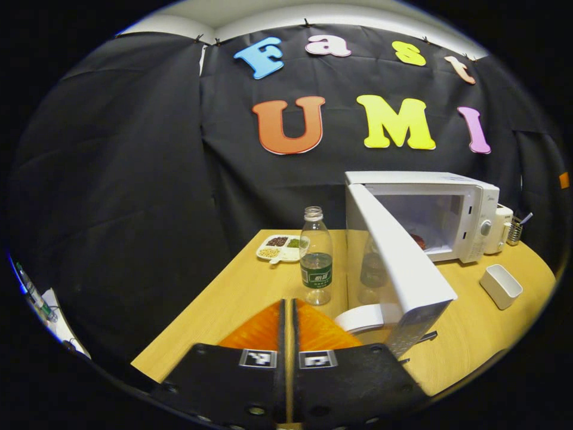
camera distance: the spot at pixel (342, 334) less than the table located at (249, 286)?
A) Yes
B) No
A
Which one is closer to the lens, the spot at pixel (326, 239) or the spot at pixel (246, 183), in this image?
A) the spot at pixel (246, 183)
B) the spot at pixel (326, 239)
B
Measure how far the spot at pixel (342, 334) and the table located at (249, 286) are from each other.
A) 64.4 cm
B) 36.1 cm
C) 20.3 cm
B
